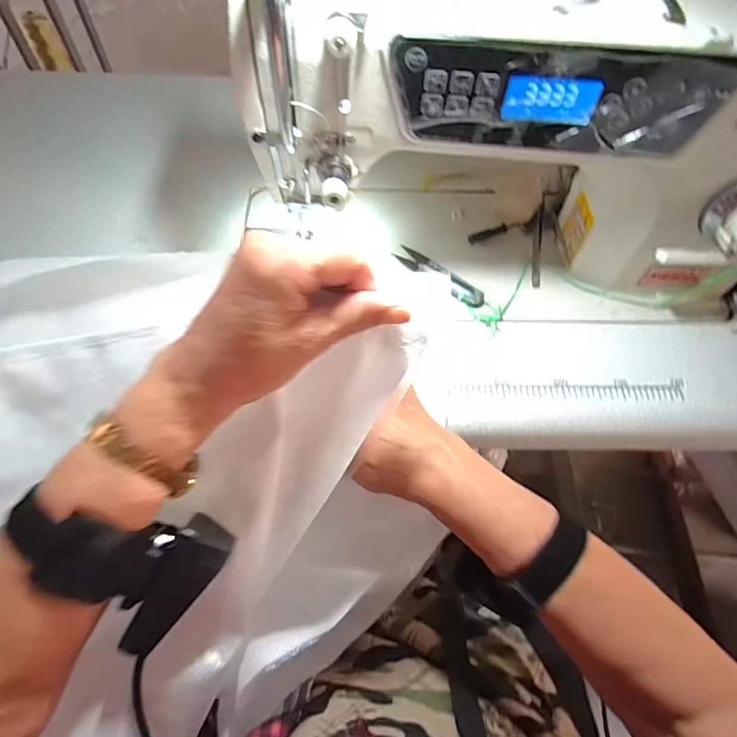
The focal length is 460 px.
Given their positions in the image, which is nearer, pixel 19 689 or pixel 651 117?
pixel 19 689

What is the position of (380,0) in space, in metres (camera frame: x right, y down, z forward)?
(0.007, -0.212, 0.267)

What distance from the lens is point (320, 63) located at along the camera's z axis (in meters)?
0.277

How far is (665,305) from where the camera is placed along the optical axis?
420 mm

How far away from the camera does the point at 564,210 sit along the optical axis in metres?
0.448

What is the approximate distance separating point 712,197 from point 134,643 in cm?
47.4

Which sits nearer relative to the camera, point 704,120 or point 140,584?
point 140,584

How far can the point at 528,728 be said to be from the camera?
0.350 metres

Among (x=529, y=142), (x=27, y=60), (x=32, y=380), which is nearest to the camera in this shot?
(x=32, y=380)

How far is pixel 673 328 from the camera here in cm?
40.5

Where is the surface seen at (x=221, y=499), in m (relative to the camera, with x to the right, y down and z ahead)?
(-0.085, 0.076, 0.268)

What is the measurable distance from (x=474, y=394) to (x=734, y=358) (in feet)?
0.753

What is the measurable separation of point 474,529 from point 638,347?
238mm

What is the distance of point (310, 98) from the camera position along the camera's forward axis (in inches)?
11.59

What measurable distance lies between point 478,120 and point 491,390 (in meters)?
0.198

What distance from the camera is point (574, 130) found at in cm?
30.3

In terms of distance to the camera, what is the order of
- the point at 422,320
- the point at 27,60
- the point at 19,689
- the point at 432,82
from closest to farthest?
the point at 19,689 → the point at 432,82 → the point at 422,320 → the point at 27,60

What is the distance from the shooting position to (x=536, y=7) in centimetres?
26.6

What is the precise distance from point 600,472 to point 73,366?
96.6cm

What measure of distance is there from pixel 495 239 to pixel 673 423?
0.749ft

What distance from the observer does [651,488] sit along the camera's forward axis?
900 mm

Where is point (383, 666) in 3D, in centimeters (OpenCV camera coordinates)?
(1.2, 24.7, 38.2)

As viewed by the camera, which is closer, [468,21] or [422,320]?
[468,21]
